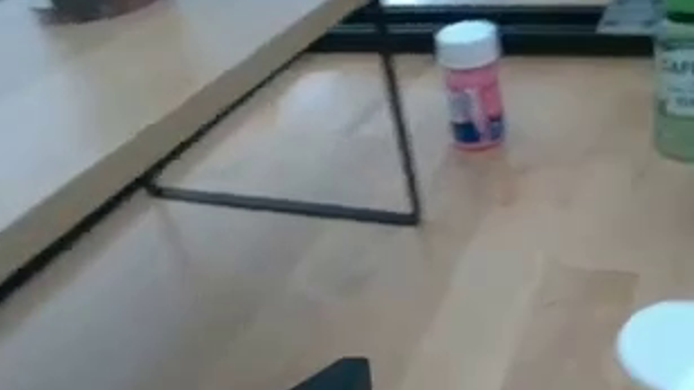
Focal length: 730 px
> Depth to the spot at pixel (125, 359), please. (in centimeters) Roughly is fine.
39cm.
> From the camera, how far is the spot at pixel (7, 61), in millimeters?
340mm.
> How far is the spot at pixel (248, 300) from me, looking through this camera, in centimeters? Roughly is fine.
41cm.
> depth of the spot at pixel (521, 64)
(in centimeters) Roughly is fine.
61cm.
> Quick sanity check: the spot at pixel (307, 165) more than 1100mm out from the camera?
No.
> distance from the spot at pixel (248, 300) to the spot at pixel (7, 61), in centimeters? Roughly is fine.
16cm.
